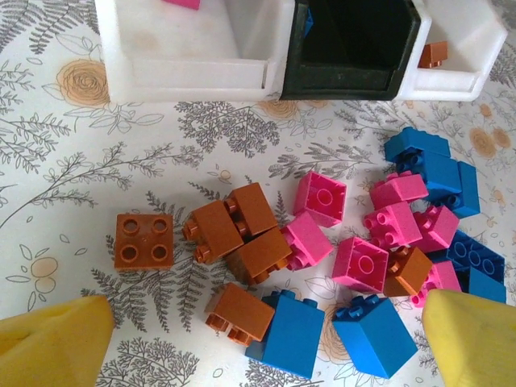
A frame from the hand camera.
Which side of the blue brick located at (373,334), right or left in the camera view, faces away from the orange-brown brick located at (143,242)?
Right.
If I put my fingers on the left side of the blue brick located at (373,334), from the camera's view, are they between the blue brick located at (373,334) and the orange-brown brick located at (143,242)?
Yes.
